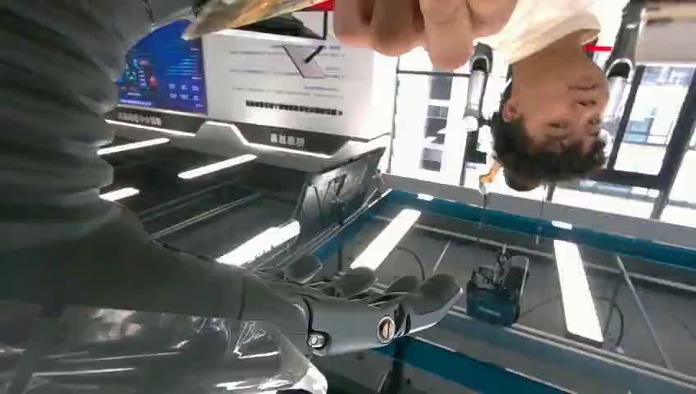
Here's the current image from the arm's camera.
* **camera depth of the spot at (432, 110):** 4.312 m.
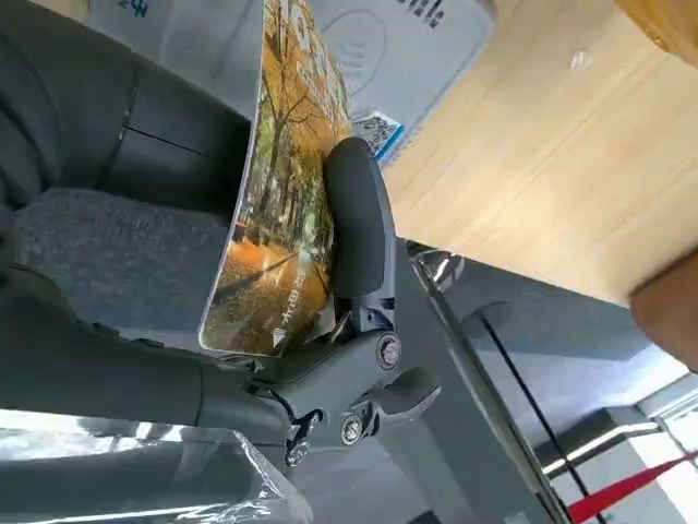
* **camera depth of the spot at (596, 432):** 3.652 m.
